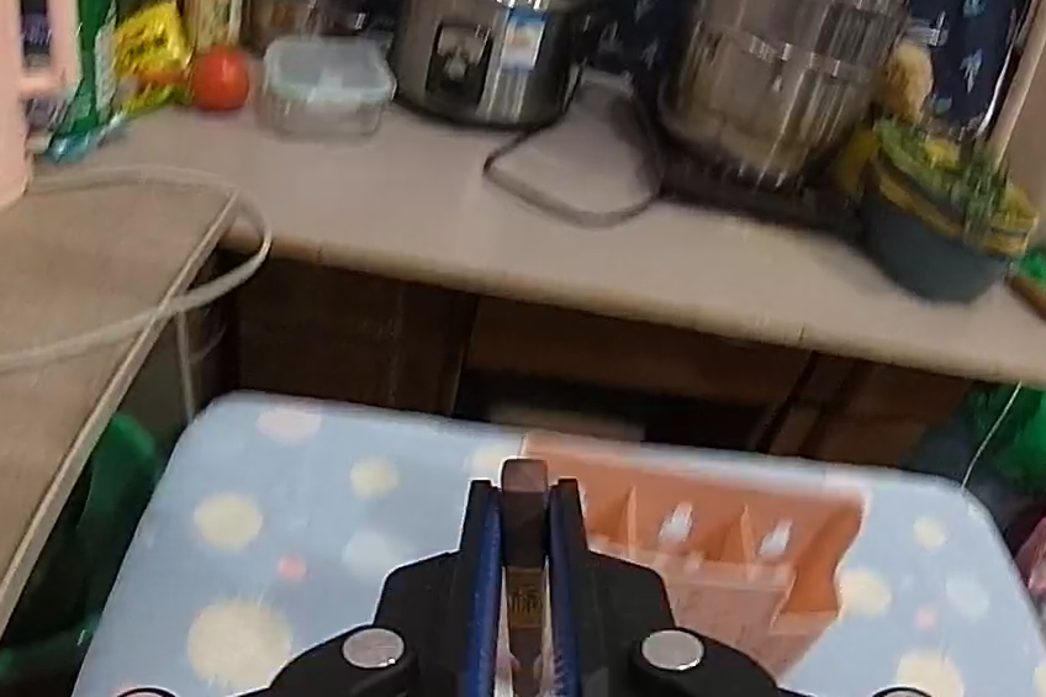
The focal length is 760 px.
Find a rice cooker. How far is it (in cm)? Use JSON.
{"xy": [498, 22], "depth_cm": 85.2}
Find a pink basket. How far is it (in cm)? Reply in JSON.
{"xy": [720, 540], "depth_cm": 39.8}
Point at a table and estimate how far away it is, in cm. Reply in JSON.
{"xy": [301, 491], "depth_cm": 49.2}
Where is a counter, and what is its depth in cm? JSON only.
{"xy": [646, 269], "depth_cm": 75.6}
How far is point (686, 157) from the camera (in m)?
0.909
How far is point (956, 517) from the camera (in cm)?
58.1
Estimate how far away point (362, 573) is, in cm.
45.0
